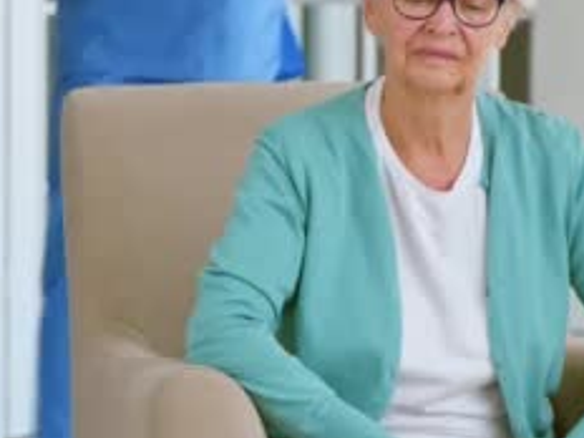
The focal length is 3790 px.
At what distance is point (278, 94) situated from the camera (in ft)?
14.2

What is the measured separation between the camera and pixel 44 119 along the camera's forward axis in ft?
26.5

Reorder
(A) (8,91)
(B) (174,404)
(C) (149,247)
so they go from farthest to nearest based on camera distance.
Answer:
(A) (8,91) → (C) (149,247) → (B) (174,404)

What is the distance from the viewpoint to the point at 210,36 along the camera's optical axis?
19.3 ft

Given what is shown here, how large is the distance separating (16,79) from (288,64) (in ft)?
6.20

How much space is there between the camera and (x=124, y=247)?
163 inches

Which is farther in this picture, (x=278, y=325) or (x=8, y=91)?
(x=8, y=91)

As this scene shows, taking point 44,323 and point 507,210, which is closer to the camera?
point 507,210

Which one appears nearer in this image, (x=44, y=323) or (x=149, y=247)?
(x=149, y=247)

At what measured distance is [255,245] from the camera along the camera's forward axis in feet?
12.4

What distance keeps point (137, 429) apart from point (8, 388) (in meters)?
4.29

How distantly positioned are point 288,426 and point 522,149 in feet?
1.52

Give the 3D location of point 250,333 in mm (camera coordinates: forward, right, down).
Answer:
(3703, -41, 112)

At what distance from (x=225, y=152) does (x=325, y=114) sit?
32cm

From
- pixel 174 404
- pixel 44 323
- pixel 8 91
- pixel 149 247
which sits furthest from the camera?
pixel 8 91

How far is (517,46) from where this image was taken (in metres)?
12.0

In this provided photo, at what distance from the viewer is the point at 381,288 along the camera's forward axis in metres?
3.86

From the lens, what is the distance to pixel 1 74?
7812 millimetres

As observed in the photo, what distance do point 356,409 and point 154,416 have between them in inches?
14.1

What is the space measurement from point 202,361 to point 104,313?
0.37 m

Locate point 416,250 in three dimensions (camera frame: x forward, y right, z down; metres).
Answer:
(3.92, 0.13, 0.03)

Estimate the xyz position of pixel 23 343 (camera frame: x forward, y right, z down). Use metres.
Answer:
(7.93, -0.56, 0.26)

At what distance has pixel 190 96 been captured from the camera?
4.27 metres
